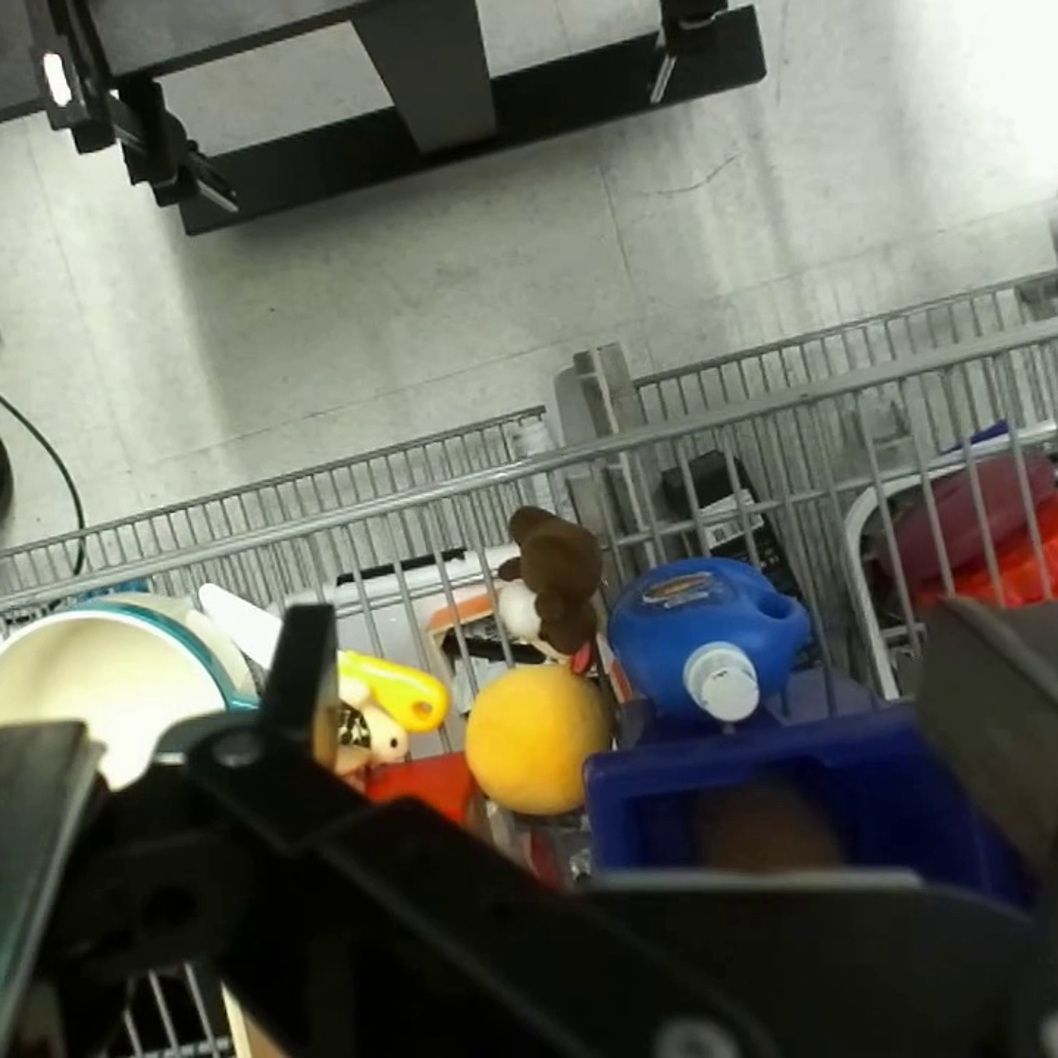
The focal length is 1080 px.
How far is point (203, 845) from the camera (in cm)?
11.0
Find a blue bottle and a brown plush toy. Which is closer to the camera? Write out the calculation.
Blue bottle: at (709, 634), depth ≈ 40.3 cm
Brown plush toy: at (551, 578), depth ≈ 46.5 cm
Depths: 40.3 < 46.5
Answer: blue bottle
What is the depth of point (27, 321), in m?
1.251
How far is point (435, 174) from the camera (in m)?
1.175
